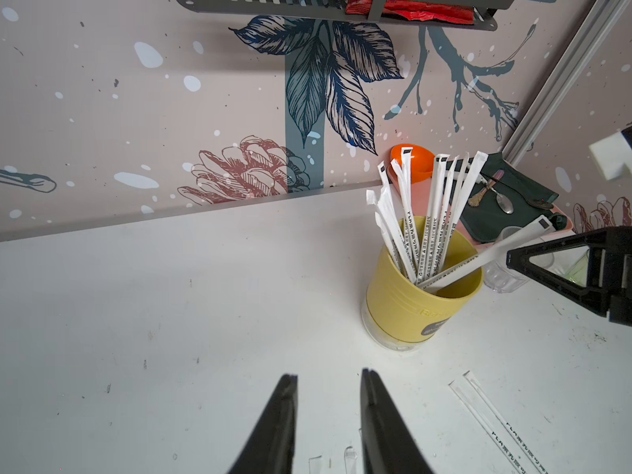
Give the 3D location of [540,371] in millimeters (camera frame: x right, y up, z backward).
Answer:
(337, -188, -383)

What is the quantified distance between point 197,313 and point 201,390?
100 mm

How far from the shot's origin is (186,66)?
0.414 meters

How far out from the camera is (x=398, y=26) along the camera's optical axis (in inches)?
18.40

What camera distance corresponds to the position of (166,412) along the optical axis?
32.5 centimetres

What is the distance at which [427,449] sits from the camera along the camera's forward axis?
31.6 centimetres

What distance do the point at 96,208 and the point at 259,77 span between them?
14.75 inches

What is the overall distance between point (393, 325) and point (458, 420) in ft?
0.470

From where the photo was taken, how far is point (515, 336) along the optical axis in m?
0.415

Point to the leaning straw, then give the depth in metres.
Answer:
(468, 261), 0.289 metres

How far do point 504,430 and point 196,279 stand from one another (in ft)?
1.563

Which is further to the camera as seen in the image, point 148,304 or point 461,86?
point 461,86

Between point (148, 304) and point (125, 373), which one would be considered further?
point (148, 304)

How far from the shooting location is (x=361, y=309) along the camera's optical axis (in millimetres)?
423

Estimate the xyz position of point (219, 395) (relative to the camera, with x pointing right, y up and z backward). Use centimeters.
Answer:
(-11.8, -18.3, -33.9)

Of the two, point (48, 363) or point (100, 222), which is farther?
point (100, 222)

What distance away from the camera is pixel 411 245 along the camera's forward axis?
336mm

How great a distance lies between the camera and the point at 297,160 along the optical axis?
1.912 ft
